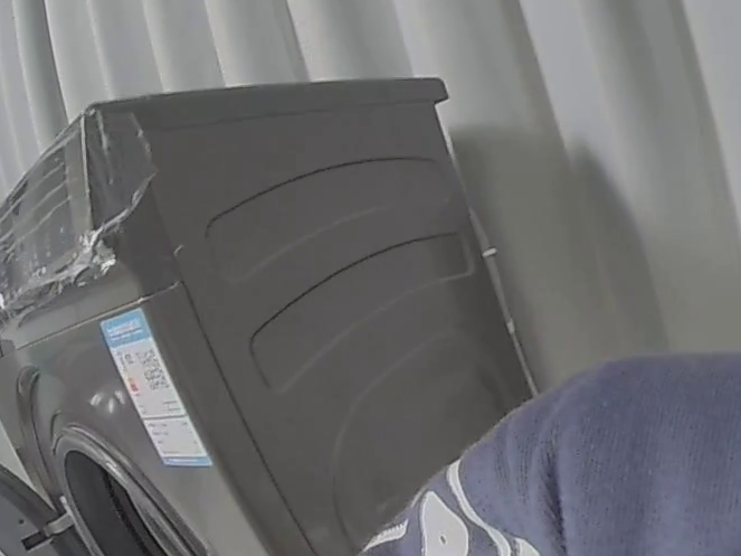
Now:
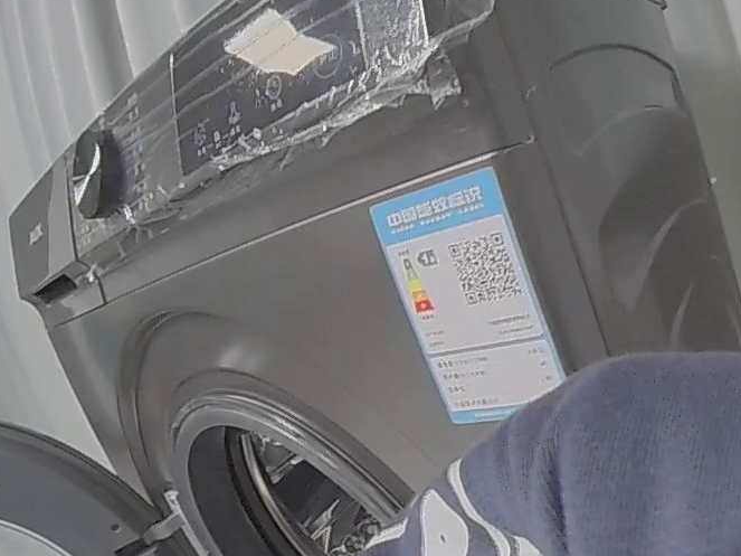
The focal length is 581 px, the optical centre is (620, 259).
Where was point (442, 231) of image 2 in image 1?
[131, 342]
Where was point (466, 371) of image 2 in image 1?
[161, 431]
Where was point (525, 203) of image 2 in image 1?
[169, 329]
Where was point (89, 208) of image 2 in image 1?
out of view
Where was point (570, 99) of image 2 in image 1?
[233, 239]
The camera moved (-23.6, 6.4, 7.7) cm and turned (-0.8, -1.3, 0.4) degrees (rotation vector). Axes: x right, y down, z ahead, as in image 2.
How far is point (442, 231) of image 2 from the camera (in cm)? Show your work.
Same point in image 1: (131, 342)
Lens distortion: too large to triangulate
Depth ≈ 23.8 cm
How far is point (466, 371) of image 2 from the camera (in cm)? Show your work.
Same point in image 1: (161, 431)
Lens distortion: too large to triangulate
Depth ≈ 25.8 cm
